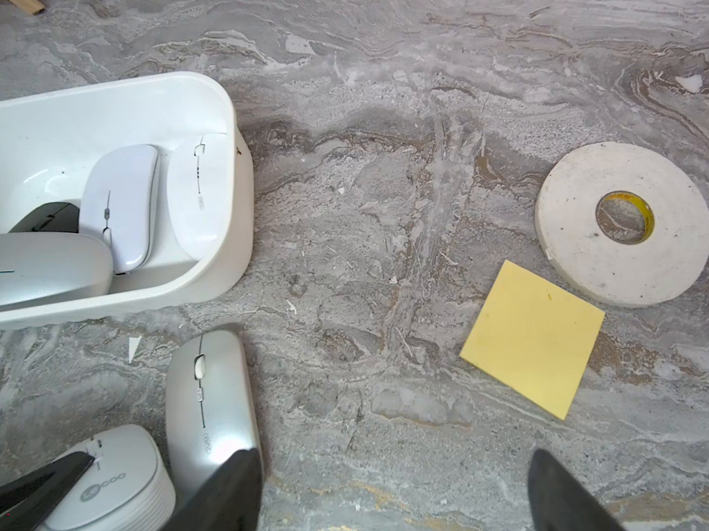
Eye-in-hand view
For the next grasp on the black mouse @ x=43, y=217, shift left or shift right? Tell me briefly. Left, that's it.
Along the gripper's forward direction, how far do the fingertips have left to the ribbed white mouse @ x=113, y=499? Tell me briefly. 5.8cm along the approach axis.
How far does the TCP still need to travel forward to reach the level of the black mouse @ x=43, y=217? Tell me briefly. It's 21.8cm.
How far does the hand need to go straight ahead to be even with the white tape roll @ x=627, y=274? Tell me briefly. Close to 17.3cm.
Figure out the distance from the fingertips to the silver mouse @ x=208, y=389. Tell me briefly. The gap is 20.0cm.
teleop check: sideways distance from claw to the yellow sticky note? Tell me briefly. Just about 9.6cm right.
Which way must you shift to be aligned with the ribbed white mouse @ x=113, y=499: left or right? Tell me briefly. Left, as far as I can tell.
How far must I translate sideways so my jaws align with the white tape roll? Tell me briefly. Estimate: 16.5cm right.
